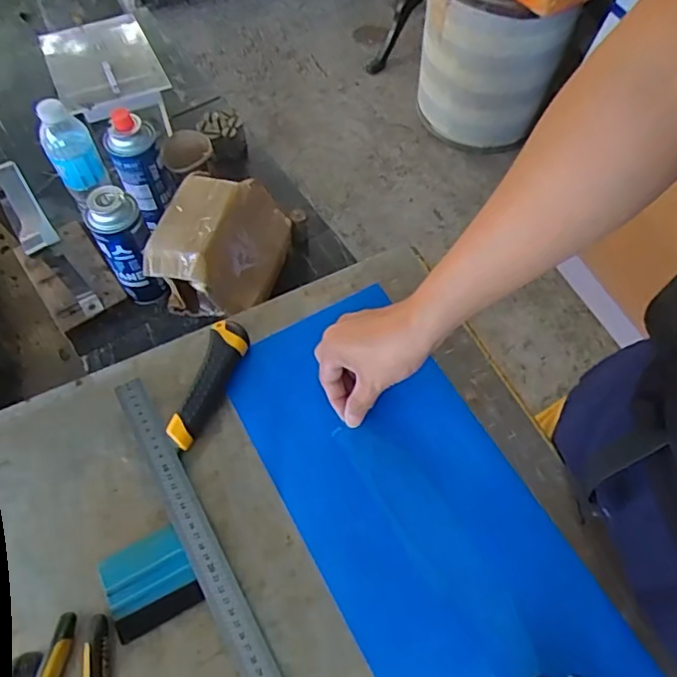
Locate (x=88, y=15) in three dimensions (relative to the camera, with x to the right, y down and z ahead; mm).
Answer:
(-945, -1219, 2221)

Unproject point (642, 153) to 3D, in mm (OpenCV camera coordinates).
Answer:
(189, -115, 366)

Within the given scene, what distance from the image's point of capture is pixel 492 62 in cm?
147.2

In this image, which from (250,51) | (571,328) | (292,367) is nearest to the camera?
(292,367)

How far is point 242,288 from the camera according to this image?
0.771 m

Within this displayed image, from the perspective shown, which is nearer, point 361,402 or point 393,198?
point 361,402

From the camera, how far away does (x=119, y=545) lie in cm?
52.4

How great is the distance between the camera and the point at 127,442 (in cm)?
55.9

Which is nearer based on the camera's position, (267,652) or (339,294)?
(267,652)

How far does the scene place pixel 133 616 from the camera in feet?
1.592

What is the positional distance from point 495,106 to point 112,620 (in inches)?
56.86

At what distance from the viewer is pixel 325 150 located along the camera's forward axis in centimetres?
176.1

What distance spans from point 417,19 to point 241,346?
66.06 inches

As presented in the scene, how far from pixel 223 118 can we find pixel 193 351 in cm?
51.0

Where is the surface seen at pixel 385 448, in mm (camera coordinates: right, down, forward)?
(45, 104, 557)

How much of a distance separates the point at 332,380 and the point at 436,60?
1.300 metres

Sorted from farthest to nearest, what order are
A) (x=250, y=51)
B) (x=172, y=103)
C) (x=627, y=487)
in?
(x=250, y=51) > (x=172, y=103) > (x=627, y=487)

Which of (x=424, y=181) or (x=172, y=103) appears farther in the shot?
(x=424, y=181)

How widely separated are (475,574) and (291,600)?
160mm

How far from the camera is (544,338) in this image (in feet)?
4.736

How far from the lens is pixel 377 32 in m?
2.021

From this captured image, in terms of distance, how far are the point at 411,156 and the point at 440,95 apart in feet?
0.649

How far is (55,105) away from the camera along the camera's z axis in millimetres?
736
